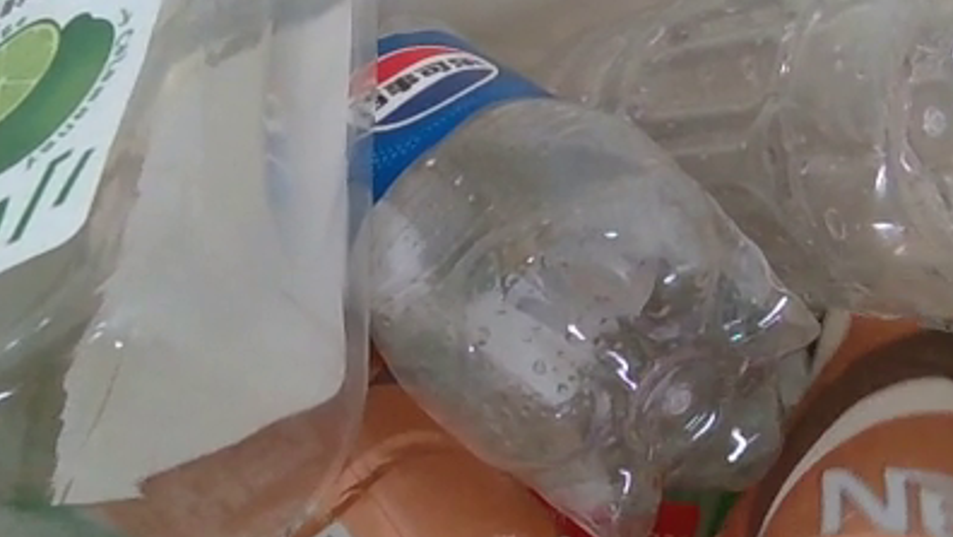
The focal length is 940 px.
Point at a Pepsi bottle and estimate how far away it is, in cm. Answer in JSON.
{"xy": [542, 280], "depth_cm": 11.6}
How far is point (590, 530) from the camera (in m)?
0.126
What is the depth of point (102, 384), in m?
0.095
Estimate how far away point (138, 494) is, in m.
0.092
